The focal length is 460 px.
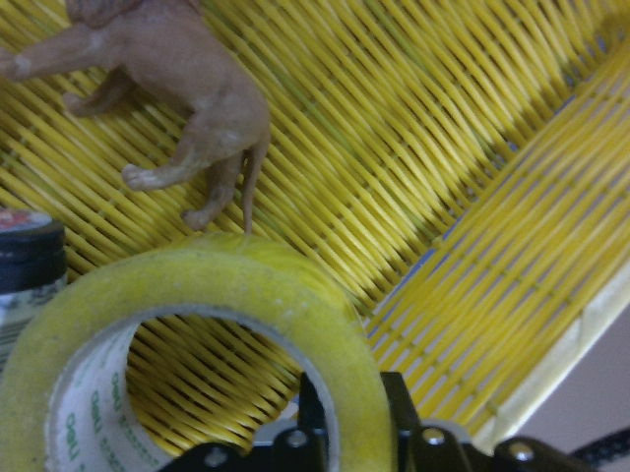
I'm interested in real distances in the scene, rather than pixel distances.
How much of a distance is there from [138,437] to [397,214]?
139mm

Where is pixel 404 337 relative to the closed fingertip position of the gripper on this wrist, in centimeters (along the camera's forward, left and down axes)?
(2.9, -2.4, -1.7)

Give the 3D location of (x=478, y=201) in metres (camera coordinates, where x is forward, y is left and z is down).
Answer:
(0.200, -0.071, -0.016)

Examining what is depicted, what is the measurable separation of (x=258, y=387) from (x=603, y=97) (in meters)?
0.19

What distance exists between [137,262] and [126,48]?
6.1 centimetres

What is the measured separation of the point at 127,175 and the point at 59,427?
0.08 meters

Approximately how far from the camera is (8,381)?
0.13 meters

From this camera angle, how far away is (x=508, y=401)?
0.15 m

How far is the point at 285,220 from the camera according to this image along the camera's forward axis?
0.19 m

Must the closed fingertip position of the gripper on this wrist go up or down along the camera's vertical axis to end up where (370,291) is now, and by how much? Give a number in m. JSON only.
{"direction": "up", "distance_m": 0.034}

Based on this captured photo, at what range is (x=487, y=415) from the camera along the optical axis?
15.2cm

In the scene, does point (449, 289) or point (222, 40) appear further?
point (449, 289)

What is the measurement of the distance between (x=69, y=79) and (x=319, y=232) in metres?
0.11

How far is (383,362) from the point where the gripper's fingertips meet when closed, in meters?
0.03

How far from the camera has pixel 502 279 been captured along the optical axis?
0.570ft

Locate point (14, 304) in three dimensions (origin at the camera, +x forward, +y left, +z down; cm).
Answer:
(13.5, 9.0, 2.0)

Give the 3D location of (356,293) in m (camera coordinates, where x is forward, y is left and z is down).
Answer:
(0.200, -0.018, 0.024)

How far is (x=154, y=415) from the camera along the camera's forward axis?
0.639ft

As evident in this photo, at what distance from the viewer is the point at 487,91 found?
189 millimetres

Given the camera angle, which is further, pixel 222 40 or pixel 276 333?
pixel 222 40

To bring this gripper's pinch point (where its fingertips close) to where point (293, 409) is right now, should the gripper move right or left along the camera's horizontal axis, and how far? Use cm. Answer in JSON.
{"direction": "left", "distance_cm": 2.2}

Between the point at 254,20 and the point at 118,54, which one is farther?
the point at 254,20

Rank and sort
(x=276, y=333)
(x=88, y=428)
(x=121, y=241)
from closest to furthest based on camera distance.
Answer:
(x=276, y=333) < (x=88, y=428) < (x=121, y=241)

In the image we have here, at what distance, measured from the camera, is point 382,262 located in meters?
0.20

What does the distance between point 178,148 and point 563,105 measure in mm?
160

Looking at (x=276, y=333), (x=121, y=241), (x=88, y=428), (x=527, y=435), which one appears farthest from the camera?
(x=527, y=435)

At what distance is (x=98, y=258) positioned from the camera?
0.18 m
